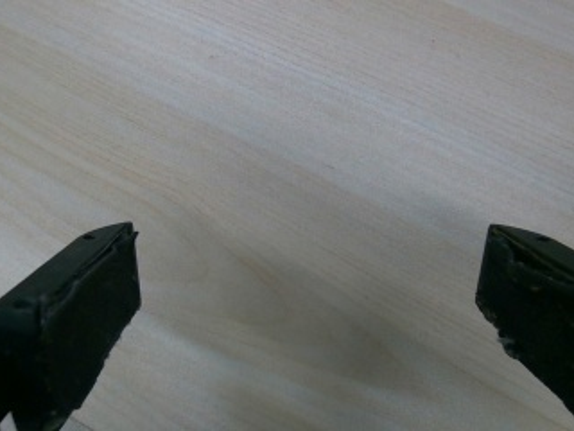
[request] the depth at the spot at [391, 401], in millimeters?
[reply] Approximately 122 millimeters.
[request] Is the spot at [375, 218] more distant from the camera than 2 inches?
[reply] Yes.
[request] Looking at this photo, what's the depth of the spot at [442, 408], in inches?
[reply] Approximately 4.8 inches.
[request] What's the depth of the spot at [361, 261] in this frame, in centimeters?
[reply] Approximately 12.9 centimeters.
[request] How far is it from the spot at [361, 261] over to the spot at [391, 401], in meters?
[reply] Approximately 0.044 meters.
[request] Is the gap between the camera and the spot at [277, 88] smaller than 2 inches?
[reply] No.
